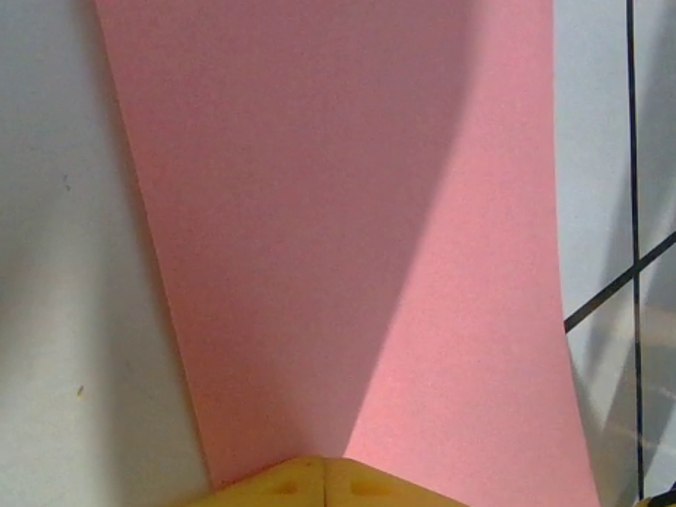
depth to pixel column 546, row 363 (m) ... 0.143
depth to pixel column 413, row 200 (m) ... 0.105
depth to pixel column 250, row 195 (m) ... 0.081
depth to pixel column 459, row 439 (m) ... 0.121
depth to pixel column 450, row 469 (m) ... 0.120
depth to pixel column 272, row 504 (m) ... 0.073
